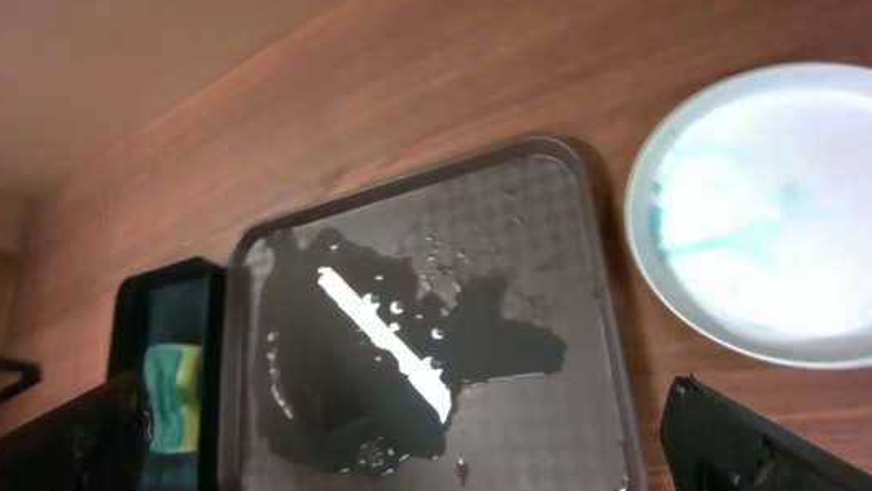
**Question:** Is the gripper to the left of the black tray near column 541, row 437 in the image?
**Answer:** yes

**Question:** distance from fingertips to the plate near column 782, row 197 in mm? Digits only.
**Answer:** 343

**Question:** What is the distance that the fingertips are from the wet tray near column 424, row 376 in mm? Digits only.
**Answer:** 366

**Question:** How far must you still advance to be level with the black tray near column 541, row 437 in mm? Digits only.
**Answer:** 207

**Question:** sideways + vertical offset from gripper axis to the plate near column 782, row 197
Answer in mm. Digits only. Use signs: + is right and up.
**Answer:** [238, -64]

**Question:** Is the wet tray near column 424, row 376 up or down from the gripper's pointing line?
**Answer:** down

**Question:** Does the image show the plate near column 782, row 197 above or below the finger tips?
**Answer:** above

